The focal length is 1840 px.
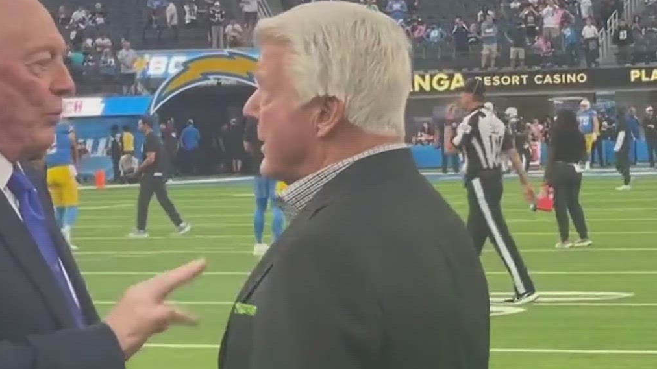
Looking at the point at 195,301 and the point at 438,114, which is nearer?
the point at 195,301

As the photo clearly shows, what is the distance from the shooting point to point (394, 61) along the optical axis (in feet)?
11.0

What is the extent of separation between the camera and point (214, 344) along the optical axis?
1481 centimetres

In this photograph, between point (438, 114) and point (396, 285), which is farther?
point (438, 114)

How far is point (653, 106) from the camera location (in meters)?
52.5

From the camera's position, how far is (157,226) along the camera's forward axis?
30967 mm

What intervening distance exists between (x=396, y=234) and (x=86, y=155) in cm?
4771

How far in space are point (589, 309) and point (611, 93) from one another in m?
36.6

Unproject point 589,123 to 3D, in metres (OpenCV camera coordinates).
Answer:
(6.84, -1.60, 48.15)

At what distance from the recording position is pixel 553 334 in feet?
48.8

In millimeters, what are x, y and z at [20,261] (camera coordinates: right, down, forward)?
(-575, 144, 3434)

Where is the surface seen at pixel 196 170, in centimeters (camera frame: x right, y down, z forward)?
(-379, -39, 5278)

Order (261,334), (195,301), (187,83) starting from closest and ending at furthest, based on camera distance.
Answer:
(261,334)
(195,301)
(187,83)

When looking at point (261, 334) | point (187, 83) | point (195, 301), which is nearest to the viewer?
point (261, 334)

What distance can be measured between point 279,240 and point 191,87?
4717cm

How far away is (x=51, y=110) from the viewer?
360 cm

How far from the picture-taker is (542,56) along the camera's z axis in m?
53.7

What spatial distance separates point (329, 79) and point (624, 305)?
13.9 meters

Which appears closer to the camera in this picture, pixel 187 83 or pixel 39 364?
pixel 39 364

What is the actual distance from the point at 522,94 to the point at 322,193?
161 ft

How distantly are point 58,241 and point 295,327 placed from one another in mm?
869

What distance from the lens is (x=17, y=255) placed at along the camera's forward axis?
11.3 feet

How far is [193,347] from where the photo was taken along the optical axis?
14870 mm
